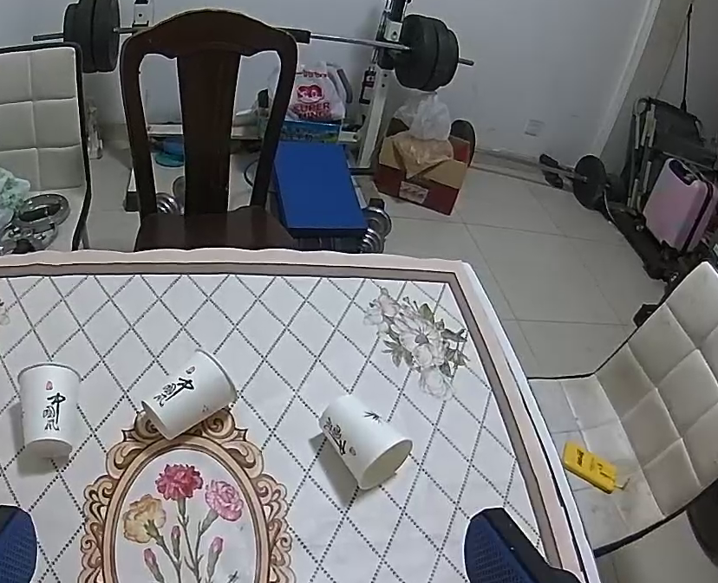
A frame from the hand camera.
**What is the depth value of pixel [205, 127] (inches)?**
49.4 in.

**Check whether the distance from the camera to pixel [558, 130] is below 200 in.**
Yes.

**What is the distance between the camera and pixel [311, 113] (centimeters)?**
210.6 cm.

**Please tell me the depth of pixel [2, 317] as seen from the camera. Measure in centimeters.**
60.9 cm.

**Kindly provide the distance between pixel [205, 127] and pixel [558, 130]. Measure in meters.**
2.376 m.

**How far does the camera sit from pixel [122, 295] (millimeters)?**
686 mm.

